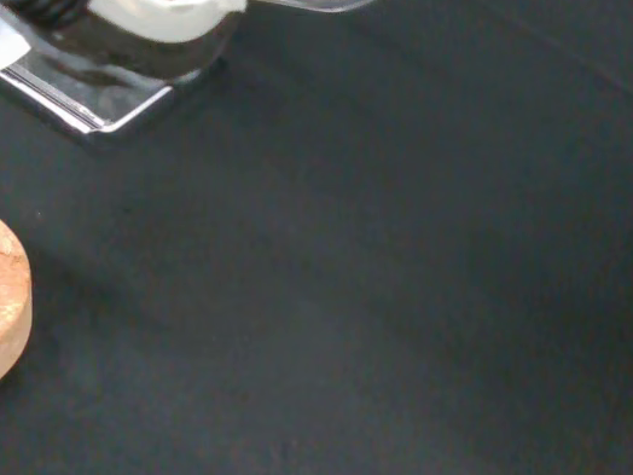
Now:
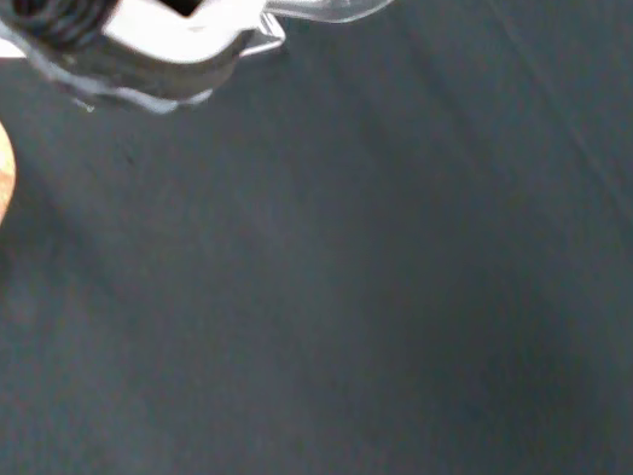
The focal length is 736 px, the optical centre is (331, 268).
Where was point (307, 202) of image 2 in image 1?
[303, 183]
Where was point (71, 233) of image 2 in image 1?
[101, 293]
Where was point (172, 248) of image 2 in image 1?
[198, 270]
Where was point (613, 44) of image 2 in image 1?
out of view
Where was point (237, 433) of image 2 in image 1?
[332, 410]
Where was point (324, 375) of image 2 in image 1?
[389, 328]
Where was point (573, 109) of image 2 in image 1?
[512, 6]
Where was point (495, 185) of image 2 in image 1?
[472, 100]
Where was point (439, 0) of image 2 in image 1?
out of view
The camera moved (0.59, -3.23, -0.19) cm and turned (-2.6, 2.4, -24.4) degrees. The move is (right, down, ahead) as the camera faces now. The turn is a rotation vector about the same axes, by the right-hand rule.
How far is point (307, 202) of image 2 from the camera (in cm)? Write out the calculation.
In image 1: (303, 183)
Lens distortion: small
With the camera's turn undone = (303, 183) rotated by (2.6, -2.4, 24.4) degrees = (318, 139)
Shift in y = 139 − 202 = -63 px
Pixels from centre = 139 − 268 = -129 px
Depth = (focal length × move down − pixels from centre × move ahead) / shift = (736 × (-3.23) − (-129) × (-0.19)) / (-63) = (-2377.28 − 24.51) / (-63) = -2401.79 / (-63) = 38.1 cm
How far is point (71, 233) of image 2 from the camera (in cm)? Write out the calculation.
In image 1: (101, 293)
Lens distortion: small
With the camera's turn undone = (101, 293) rotated by (2.6, -2.4, 24.4) degrees = (84, 155)
Shift in y = 155 − 233 = -78 px
Pixels from centre = 155 − 268 = -113 px
Depth = (focal length × move down − pixels from centre × move ahead) / shift = (736 × (-3.23) − (-113) × (-0.19)) / (-78) = (-2377.28 − 21.47) / (-78) = -2398.75 / (-78) = 30.8 cm
